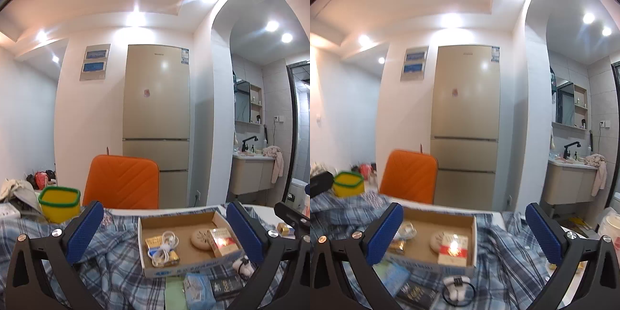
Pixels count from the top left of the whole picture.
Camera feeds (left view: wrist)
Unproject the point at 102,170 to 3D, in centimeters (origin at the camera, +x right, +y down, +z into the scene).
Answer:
(-23.4, 6.9, 62.5)

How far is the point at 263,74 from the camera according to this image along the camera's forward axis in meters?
1.627

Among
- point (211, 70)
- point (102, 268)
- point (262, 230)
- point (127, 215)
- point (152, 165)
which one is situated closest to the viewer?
point (262, 230)

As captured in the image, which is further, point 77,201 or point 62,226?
point 77,201

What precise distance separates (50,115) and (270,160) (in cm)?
410.0

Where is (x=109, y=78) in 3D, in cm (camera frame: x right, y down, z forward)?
(-51.7, -85.9, 144.4)

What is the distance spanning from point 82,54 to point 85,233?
2.012 meters

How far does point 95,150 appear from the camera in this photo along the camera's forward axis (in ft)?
5.064

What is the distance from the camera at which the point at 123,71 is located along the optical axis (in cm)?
144.8

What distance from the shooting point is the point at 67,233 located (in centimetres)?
6.5

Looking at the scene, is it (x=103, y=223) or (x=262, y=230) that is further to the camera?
(x=103, y=223)

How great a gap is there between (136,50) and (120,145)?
98.6cm

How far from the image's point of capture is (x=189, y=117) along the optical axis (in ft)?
3.641

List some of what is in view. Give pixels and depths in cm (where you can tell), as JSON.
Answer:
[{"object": "coiled white cable", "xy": [165, 245]}, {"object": "blue plaid shirt", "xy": [107, 260], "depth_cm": 24.7}, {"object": "worktop", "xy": [188, 208]}, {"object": "round beige disc", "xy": [200, 239], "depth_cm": 31.2}, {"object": "shallow cardboard box", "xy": [179, 268], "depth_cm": 21.4}, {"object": "pale blue packet", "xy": [198, 292]}]

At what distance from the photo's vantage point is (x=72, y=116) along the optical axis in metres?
1.456

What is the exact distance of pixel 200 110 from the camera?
4.839 feet

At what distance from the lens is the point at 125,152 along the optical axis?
108.8cm

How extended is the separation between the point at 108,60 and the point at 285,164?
8.527 feet
